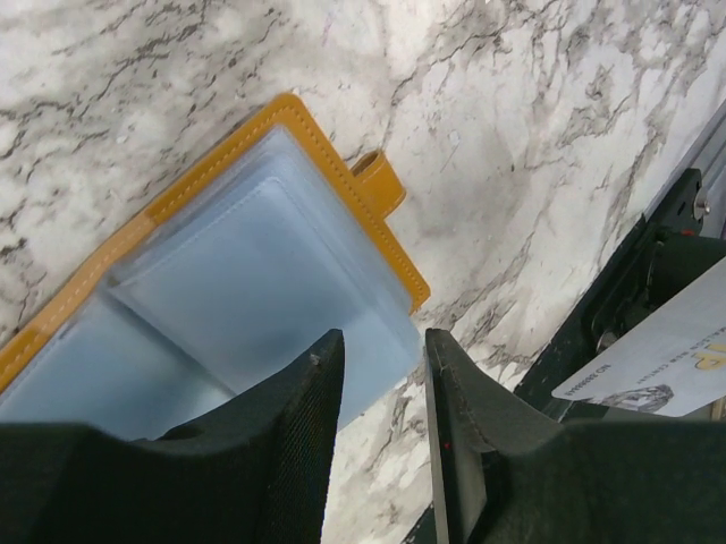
Which has the larger depth value, pixel (313, 134) or pixel (660, 122)? pixel (660, 122)
Next, the distance between pixel (315, 155) and pixel (93, 92). 0.064 meters
Please tell me the depth of pixel (723, 330) as seen from the camera. 0.123 meters
Is it pixel (315, 155) or pixel (93, 92) that's closer to the camera? pixel (93, 92)
Pixel (150, 332): more than 0.06 meters from the lens or not? yes
Tell me the distance from the viewpoint to pixel (171, 351). 0.156 meters
